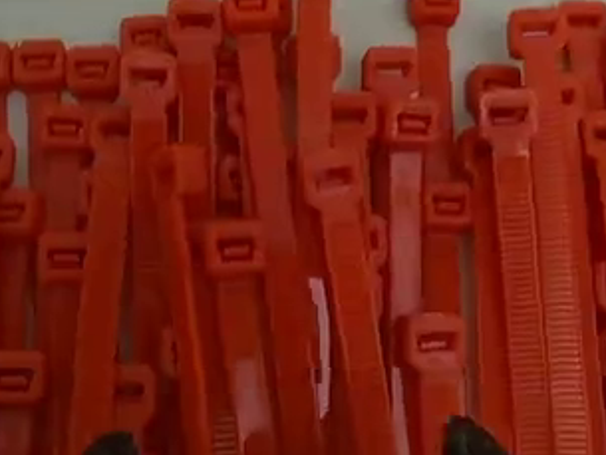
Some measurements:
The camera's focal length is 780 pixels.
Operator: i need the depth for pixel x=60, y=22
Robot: around 13.6 centimeters
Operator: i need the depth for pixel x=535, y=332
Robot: around 12.7 centimeters
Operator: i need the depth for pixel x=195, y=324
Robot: around 11.9 centimeters
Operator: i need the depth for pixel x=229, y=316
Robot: around 11.9 centimeters
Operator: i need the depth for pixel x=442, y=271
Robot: around 13.1 centimeters
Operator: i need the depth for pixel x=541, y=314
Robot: around 12.8 centimeters
